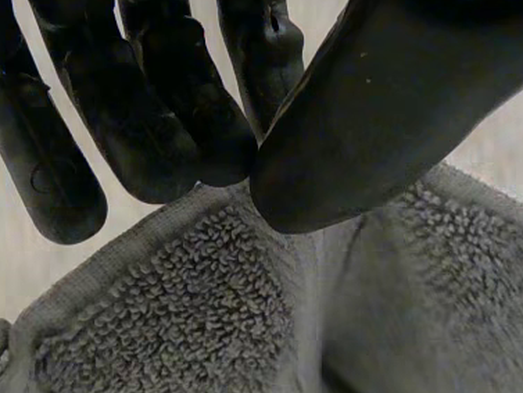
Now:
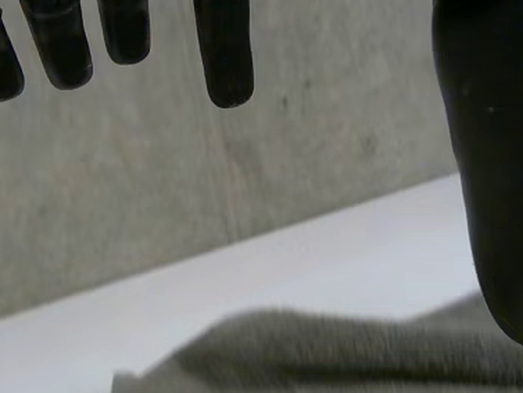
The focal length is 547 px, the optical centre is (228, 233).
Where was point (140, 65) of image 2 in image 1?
hidden
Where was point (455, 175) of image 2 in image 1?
hidden
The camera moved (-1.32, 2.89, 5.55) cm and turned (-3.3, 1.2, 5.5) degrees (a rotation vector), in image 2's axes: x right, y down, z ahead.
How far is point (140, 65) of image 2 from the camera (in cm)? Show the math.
Same point in image 1: hidden, so can't triangulate
Depth by eye ~ 59.1 cm
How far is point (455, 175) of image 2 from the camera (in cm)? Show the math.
Same point in image 1: hidden, so can't triangulate
Depth by eye ~ 77.7 cm
